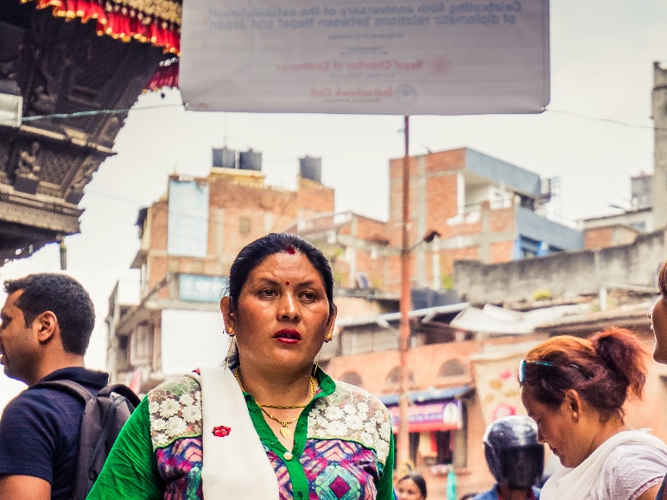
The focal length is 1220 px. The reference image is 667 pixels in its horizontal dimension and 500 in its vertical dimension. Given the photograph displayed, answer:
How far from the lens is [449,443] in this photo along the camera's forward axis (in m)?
30.9

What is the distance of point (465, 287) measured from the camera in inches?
1506

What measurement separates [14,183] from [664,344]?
1321 cm

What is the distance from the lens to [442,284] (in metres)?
45.4

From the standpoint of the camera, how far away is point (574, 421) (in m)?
3.34

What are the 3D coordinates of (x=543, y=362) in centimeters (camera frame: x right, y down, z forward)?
(59, 32, 340)

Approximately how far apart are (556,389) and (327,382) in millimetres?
1002

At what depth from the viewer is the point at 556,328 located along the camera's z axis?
99.1 feet

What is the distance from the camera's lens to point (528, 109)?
23.8ft

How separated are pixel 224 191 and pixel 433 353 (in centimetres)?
1678

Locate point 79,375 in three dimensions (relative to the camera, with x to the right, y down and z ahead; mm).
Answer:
(-718, 367, 3643)

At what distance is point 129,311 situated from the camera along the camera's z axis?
44607mm

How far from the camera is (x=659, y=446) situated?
10.1ft

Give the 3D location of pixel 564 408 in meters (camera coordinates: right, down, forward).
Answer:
(0.65, 0.44, 3.35)

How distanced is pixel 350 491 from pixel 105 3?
1213cm

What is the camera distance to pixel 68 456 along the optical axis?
346 centimetres

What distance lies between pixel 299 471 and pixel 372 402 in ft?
0.86

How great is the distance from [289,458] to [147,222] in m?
46.0
